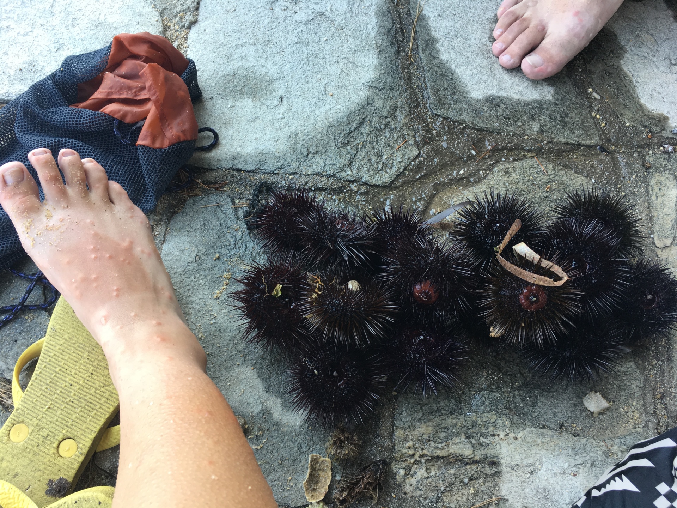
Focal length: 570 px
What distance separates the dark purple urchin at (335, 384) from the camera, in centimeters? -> ~45.4 cm
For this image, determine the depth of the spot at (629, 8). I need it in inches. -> ~26.8 in
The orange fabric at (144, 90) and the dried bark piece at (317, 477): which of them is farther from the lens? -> the orange fabric
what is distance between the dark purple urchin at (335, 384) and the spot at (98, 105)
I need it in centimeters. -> ~38.7 cm
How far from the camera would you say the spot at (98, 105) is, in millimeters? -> ~601 mm
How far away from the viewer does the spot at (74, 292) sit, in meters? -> ~0.525 m
